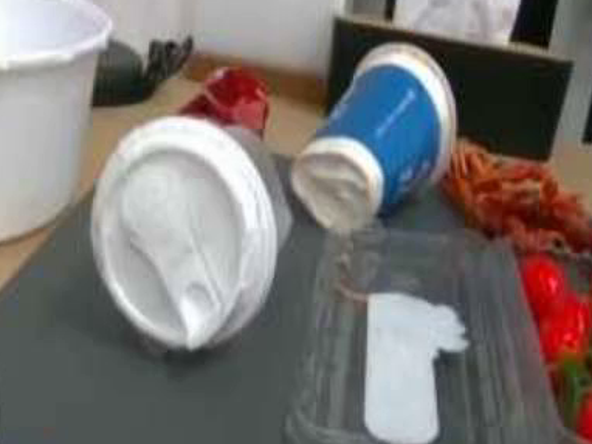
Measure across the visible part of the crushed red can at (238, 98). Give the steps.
True size ≈ 5.6 cm
Edges: (202, 88), (269, 108)
Size in the image = √((269 − 202)² + (108 − 88)²) = 70 px
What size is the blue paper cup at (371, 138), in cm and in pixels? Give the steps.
True size ≈ 9.5 cm
Edges: (332, 112), (437, 181)
Size in the image = √((437 − 332)² + (181 − 112)²) = 126 px
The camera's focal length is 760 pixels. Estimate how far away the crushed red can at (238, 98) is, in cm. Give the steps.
Depth = focal length × true size / size in the image = 760 × 5.6 / 70 = 60.8 cm
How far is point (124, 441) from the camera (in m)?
0.322
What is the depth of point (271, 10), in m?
0.812
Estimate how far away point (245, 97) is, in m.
0.592
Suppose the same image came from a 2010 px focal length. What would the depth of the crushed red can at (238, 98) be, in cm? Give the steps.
Depth = focal length × true size / size in the image = 2010 × 5.6 / 70 = 160.8 cm
